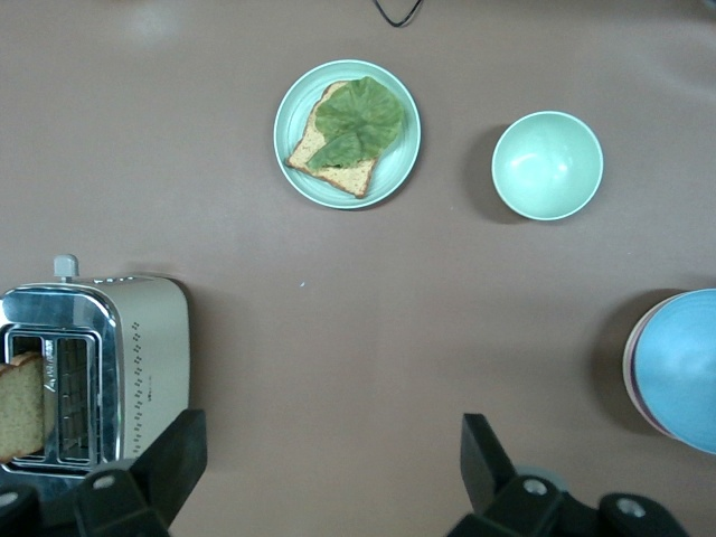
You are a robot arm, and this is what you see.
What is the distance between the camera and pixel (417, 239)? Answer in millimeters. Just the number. 607
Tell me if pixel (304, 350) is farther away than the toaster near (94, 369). Yes
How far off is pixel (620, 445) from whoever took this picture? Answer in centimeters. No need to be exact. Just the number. 60
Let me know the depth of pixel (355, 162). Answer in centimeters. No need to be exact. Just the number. 58
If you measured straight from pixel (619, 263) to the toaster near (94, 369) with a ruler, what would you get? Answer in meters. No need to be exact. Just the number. 0.66
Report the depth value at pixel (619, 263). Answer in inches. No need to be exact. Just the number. 23
